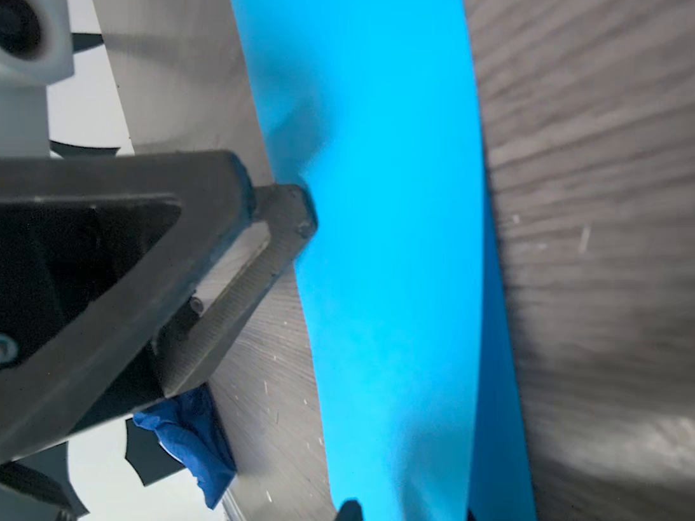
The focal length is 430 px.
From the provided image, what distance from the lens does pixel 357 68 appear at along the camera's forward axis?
0.084 metres

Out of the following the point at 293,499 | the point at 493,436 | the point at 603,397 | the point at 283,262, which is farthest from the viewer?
the point at 293,499

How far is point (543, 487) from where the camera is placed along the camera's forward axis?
7.1cm

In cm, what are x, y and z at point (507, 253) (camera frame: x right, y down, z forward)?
(2.6, -0.1, 6.7)

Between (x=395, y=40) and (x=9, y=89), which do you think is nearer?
(x=395, y=40)

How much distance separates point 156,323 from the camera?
103mm

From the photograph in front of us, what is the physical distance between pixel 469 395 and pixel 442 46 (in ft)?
0.192

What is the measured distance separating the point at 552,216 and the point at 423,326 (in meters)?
0.039

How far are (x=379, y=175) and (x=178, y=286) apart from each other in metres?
0.050

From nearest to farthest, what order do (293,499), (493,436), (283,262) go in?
1. (493,436)
2. (283,262)
3. (293,499)

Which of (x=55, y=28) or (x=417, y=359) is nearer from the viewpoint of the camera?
(x=417, y=359)

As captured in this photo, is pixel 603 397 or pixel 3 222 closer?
pixel 603 397

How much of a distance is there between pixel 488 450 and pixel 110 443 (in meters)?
0.666

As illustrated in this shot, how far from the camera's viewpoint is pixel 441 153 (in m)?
0.071

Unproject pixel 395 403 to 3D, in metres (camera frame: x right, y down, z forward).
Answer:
(0.013, 0.035, 0.108)

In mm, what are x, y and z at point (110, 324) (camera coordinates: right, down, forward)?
(-50, 13, 100)

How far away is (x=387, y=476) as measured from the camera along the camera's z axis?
0.121m

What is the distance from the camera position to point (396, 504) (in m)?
0.118

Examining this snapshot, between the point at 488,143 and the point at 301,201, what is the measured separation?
65 millimetres

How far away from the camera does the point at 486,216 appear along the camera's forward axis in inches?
2.65

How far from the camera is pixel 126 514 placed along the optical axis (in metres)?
0.622

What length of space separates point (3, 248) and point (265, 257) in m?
0.058

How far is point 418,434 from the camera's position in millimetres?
100
